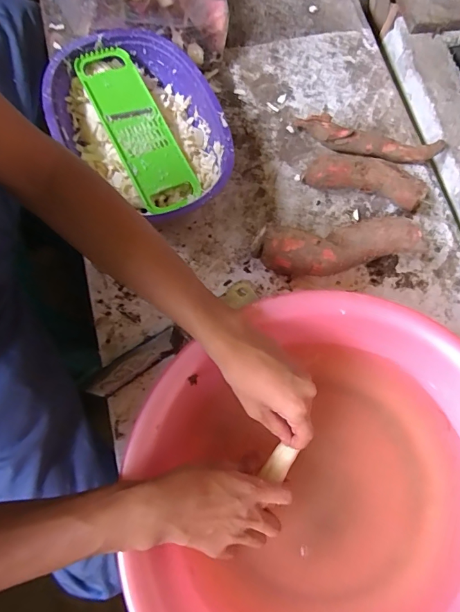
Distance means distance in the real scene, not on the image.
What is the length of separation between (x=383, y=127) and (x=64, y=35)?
1.753 ft

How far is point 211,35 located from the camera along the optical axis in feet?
2.020

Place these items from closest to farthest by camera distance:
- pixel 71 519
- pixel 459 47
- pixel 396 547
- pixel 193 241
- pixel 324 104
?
1. pixel 71 519
2. pixel 396 547
3. pixel 193 241
4. pixel 324 104
5. pixel 459 47

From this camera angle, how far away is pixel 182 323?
0.399 metres

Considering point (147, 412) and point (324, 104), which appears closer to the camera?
point (147, 412)

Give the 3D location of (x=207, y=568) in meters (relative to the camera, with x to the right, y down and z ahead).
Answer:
(-0.023, 0.272, 0.437)

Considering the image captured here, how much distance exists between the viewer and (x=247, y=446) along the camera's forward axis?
45.7cm

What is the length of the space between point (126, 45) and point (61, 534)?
0.614 metres

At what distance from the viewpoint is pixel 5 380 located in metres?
0.506

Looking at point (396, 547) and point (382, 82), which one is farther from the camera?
point (382, 82)

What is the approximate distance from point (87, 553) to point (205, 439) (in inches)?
6.28

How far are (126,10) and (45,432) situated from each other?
56.3cm

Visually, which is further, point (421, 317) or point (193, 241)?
point (193, 241)

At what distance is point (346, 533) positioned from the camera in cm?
47.3

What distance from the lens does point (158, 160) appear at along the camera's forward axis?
55.3 centimetres

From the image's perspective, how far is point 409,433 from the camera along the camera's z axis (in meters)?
0.499

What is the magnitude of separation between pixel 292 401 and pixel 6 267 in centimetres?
42.1

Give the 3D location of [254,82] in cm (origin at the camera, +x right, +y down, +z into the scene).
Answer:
(4.0, -36.2, 64.9)

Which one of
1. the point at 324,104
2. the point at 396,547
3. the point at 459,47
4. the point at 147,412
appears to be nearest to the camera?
the point at 147,412

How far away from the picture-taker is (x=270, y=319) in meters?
0.439

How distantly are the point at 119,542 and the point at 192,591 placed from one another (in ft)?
0.368

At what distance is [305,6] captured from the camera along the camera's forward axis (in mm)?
695

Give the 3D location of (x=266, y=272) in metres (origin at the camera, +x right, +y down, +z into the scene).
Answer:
(0.052, -0.046, 0.567)
